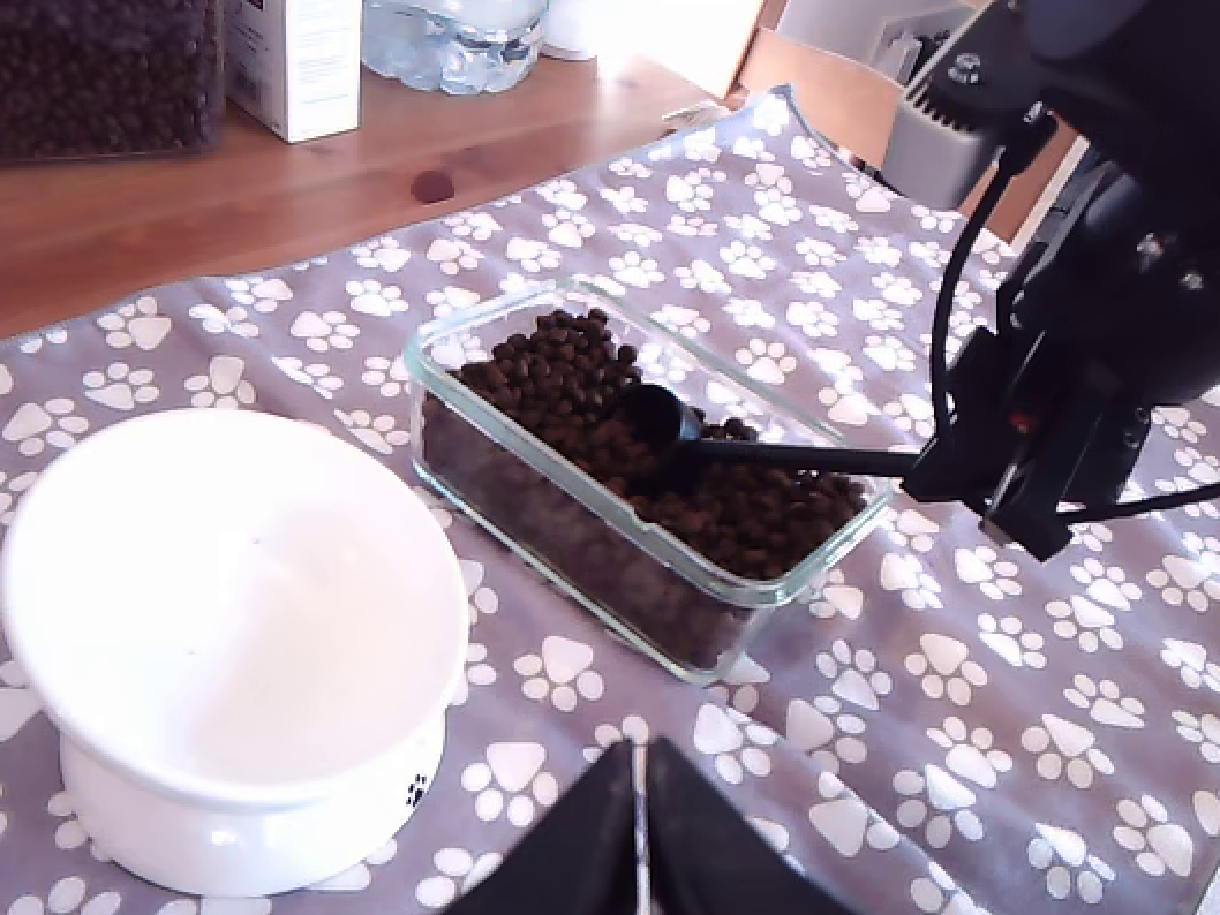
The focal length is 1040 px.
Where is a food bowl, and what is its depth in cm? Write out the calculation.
Location: (231, 602)
Edge pixels: (158, 412), (338, 874)
Size in pixels = √((338 - 158)² + (874 - 412)²) = 496 px
True size ≈ 15.2 cm
Distance = focal length × true size / size in pixels = 1040 × 15.2 / 496 = 31.9 cm
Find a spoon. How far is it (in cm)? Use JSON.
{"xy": [739, 448], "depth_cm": 42.6}
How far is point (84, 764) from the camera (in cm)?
30.6
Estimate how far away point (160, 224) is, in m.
0.553
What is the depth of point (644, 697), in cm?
38.6
